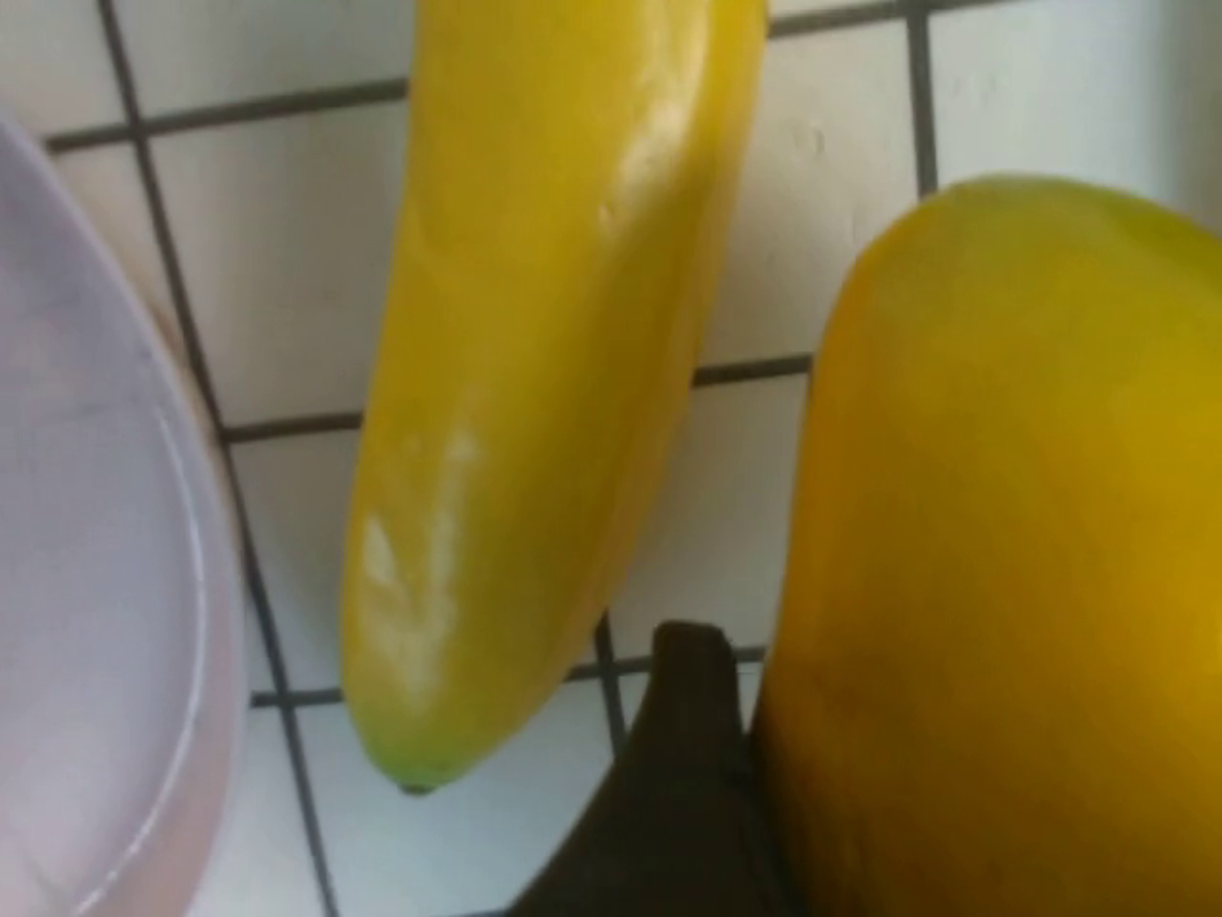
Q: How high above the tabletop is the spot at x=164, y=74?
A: 0.000 m.
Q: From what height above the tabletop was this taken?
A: 0.170 m.
